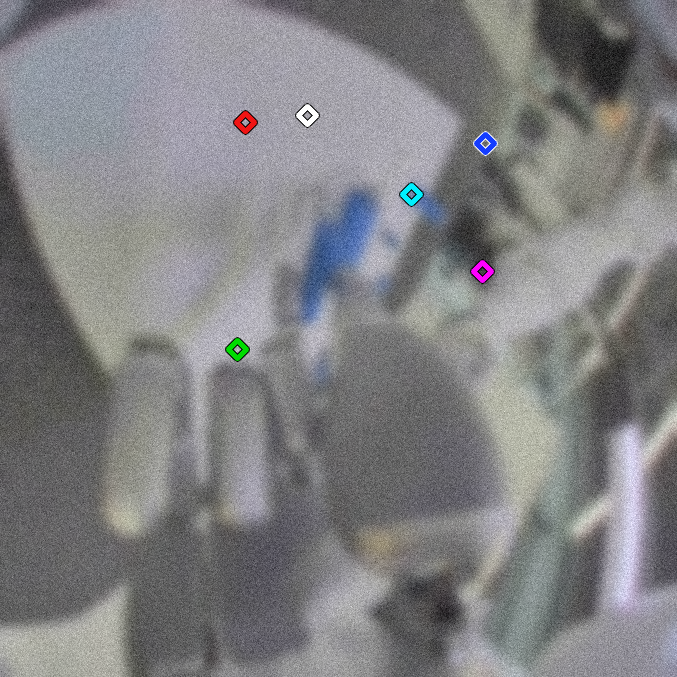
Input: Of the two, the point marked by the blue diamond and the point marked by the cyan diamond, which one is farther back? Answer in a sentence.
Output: Of the two, the point marked by the blue diamond and the point marked by the cyan diamond, the farther is the point marked by the blue diamond.
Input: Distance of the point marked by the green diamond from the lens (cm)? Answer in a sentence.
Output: The distance from the camera to the point marked by the green diamond comes out to 17.8 cm.
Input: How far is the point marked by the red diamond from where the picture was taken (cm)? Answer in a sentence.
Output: The point marked by the red diamond is at a depth of 8.2 cm.
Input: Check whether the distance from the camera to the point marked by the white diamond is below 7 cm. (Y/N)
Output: N
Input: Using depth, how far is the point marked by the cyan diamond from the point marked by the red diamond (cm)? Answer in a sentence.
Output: From the point marked by the cyan diamond to the point marked by the red diamond it is 20.3 cm.
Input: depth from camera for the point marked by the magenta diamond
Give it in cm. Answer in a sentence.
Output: From the lens, the point marked by the magenta diamond is about 158.1 cm away.
